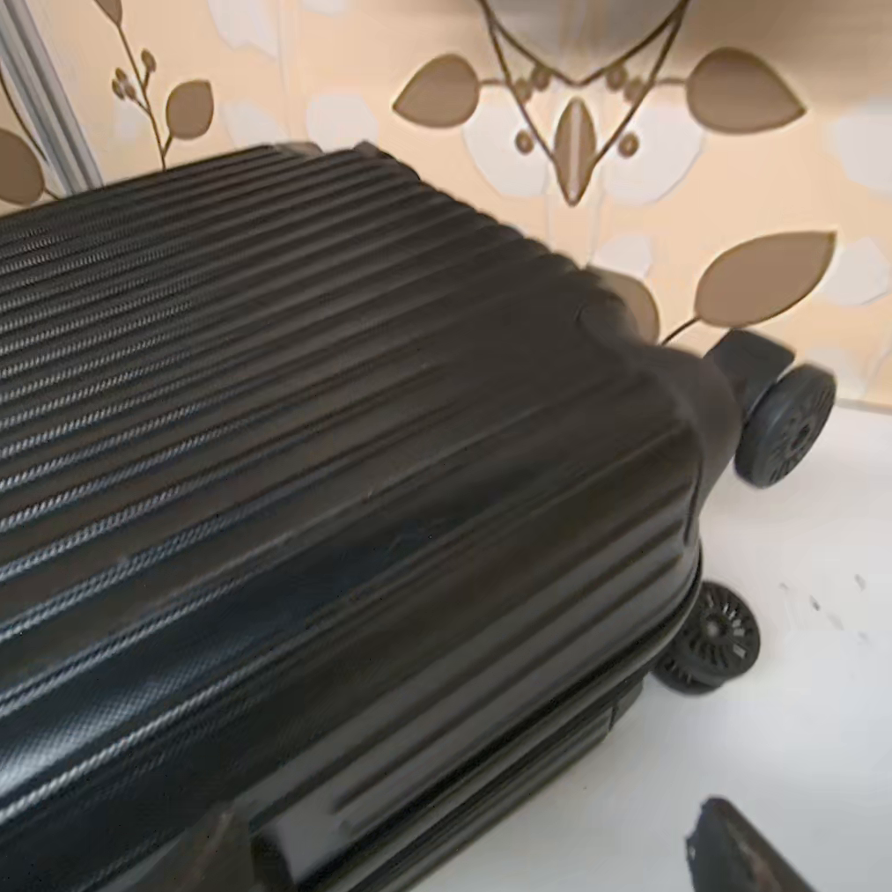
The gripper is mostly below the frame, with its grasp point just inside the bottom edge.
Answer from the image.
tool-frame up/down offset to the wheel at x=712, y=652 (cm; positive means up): -13.4
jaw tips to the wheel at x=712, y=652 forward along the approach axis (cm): 20.9
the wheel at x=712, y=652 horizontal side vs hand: right
